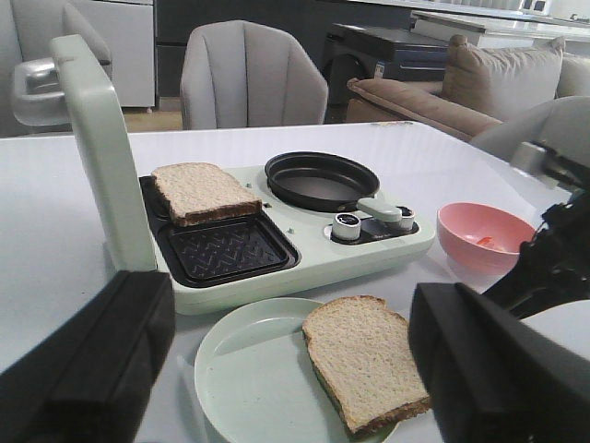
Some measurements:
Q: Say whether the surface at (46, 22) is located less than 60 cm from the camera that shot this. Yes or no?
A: No.
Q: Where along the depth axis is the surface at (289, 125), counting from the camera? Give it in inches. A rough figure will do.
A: 60 in.
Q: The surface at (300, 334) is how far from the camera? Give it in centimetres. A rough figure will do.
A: 46 cm.
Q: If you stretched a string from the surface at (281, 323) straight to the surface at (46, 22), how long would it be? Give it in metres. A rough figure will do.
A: 1.51 m.
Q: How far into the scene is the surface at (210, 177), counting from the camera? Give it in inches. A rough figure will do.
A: 23 in.
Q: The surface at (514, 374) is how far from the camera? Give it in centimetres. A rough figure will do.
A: 8 cm.
